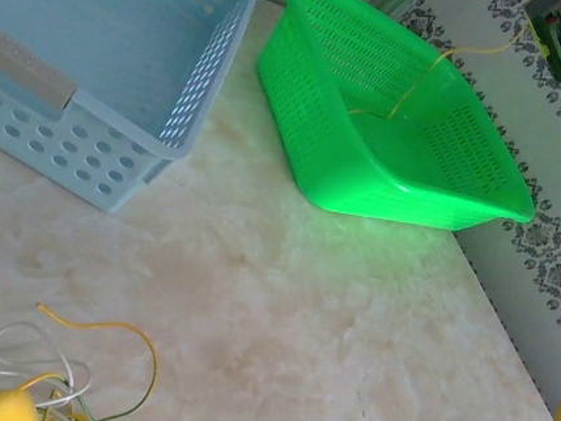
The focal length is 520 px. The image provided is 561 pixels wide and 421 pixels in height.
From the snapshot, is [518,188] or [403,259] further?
[518,188]

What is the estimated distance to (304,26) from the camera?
45.1 cm

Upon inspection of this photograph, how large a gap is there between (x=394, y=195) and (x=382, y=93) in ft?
0.955

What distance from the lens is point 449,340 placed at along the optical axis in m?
0.531

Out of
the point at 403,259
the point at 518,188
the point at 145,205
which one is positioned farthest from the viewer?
the point at 518,188

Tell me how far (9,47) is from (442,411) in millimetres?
437

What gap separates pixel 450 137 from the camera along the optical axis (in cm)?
72.2

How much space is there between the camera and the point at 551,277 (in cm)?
66.8

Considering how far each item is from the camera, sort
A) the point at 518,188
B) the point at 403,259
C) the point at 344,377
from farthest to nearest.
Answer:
the point at 518,188 → the point at 403,259 → the point at 344,377

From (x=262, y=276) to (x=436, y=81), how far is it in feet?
1.500

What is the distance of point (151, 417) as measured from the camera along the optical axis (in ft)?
0.927

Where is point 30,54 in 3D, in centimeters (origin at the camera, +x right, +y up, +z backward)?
(-11.9, 7.4, -24.9)

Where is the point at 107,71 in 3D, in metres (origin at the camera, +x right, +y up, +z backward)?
(-0.131, 0.106, -0.397)

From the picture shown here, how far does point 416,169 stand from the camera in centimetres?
68.7

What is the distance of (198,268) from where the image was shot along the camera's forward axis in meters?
0.362

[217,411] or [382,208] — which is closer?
[217,411]

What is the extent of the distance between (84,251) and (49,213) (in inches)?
1.19

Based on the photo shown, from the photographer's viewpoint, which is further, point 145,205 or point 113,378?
point 145,205

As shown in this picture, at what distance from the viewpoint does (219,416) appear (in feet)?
1.019

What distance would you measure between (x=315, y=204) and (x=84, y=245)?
0.767 ft

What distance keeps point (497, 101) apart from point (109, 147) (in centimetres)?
59.4

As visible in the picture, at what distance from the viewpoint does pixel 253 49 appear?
573 mm

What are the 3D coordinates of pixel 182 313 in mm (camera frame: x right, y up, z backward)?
(-64, -67, -333)
